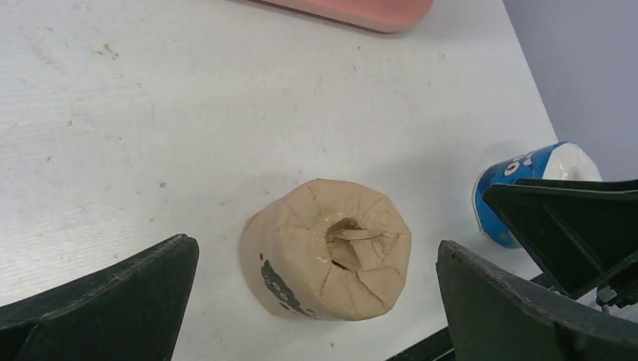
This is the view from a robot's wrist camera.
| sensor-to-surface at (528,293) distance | 3.6 inches |
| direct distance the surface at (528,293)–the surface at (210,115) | 13.7 inches |
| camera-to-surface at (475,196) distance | 20.0 inches |
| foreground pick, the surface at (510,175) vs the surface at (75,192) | the surface at (75,192) |
